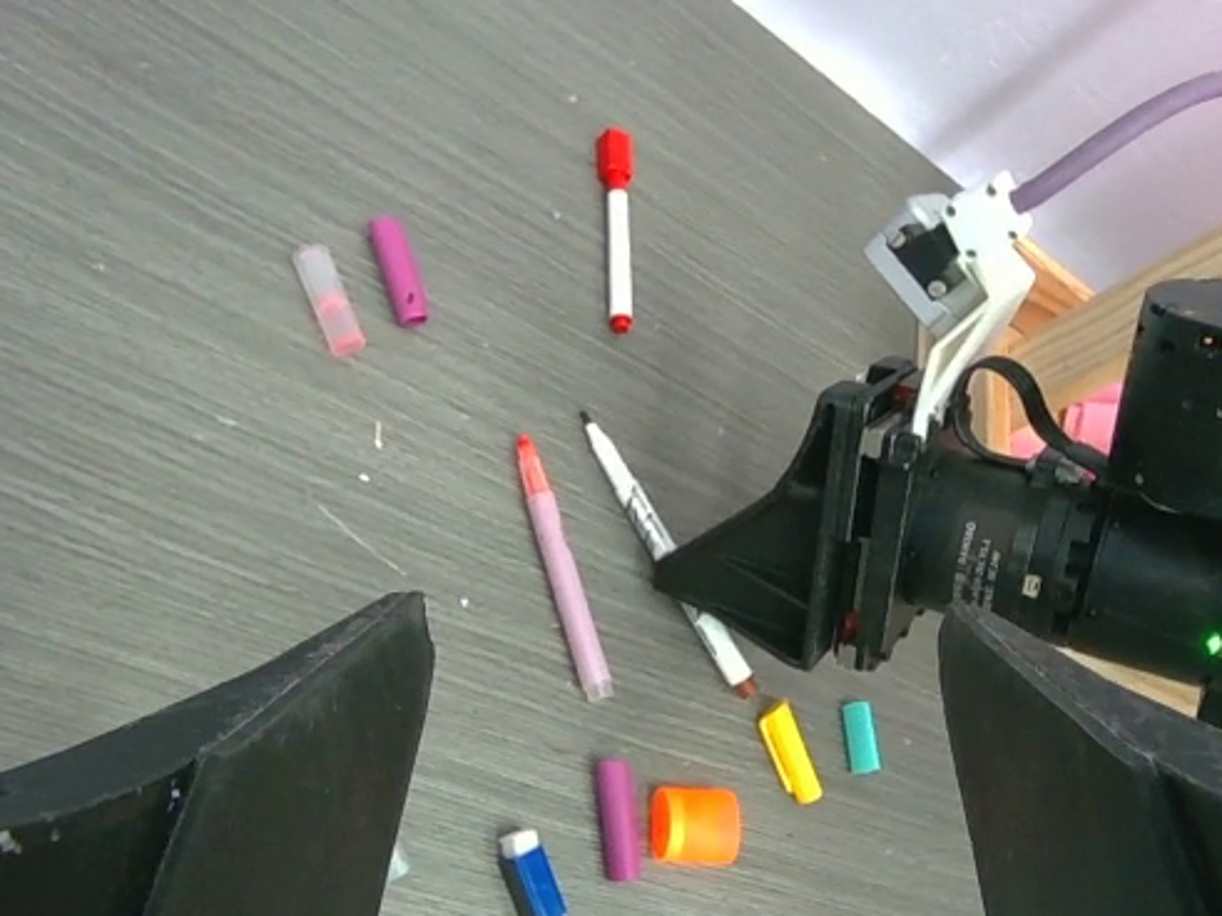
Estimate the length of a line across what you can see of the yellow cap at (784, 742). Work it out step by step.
Physical size ≈ 4.2 cm
Edges: (769, 707), (810, 803)
Size in pixels = sqrt((810 - 769)^2 + (803 - 707)^2) = 104 px
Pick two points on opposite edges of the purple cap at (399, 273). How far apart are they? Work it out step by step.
Physical size ≈ 4.4 cm
Edges: (382, 218), (416, 325)
Size in pixels = sqrt((416 - 382)^2 + (325 - 218)^2) = 112 px
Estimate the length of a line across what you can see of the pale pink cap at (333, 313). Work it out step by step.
Physical size ≈ 4.2 cm
Edges: (306, 247), (351, 355)
Size in pixels = sqrt((351 - 306)^2 + (355 - 247)^2) = 117 px
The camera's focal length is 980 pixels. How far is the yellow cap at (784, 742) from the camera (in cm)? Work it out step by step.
Distance from the camera = focal length * physical size / size in pixels = 980 * 4.2 / 104 = 39.6 cm
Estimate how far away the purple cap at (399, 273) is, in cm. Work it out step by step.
Distance from the camera = focal length * physical size / size in pixels = 980 * 4.4 / 112 = 38.5 cm
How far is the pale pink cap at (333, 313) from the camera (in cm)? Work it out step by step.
Distance from the camera = focal length * physical size / size in pixels = 980 * 4.2 / 117 = 35.2 cm
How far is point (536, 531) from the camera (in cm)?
36.8
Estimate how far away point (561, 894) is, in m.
0.32
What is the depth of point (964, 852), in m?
0.45
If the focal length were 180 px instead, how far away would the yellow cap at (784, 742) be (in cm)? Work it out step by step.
Distance from the camera = focal length * physical size / size in pixels = 180 * 4.2 / 104 = 7.3 cm
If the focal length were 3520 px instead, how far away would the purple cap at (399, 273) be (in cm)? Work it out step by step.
Distance from the camera = focal length * physical size / size in pixels = 3520 * 4.4 / 112 = 138.3 cm
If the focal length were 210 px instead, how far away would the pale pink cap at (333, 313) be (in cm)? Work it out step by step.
Distance from the camera = focal length * physical size / size in pixels = 210 * 4.2 / 117 = 7.5 cm
